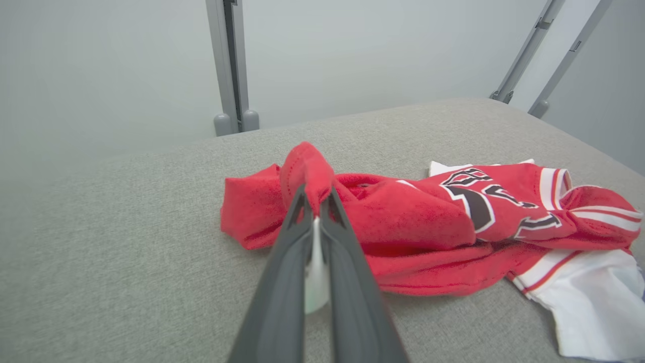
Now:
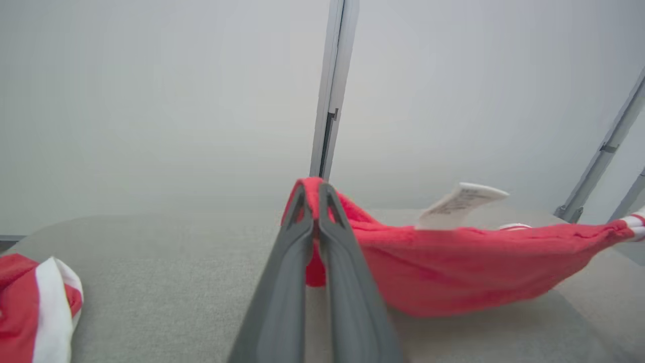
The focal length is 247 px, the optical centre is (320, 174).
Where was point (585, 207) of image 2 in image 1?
[515, 91]
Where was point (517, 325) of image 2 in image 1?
hidden
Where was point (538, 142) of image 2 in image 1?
[480, 20]
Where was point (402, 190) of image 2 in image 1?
[339, 94]
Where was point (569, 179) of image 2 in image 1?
[504, 62]
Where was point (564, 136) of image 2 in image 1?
[505, 12]
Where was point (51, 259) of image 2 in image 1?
out of view
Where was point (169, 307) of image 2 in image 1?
out of view
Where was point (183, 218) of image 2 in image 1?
[1, 186]
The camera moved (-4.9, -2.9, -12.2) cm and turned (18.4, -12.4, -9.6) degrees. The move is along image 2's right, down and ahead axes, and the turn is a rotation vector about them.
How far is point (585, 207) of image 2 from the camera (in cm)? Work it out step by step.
Same point in image 1: (515, 91)
Lens distortion: too large to triangulate
Depth by eye ≈ 96.1 cm
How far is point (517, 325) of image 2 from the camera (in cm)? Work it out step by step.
Same point in image 1: hidden, so can't triangulate
Depth by eye ≈ 28.0 cm
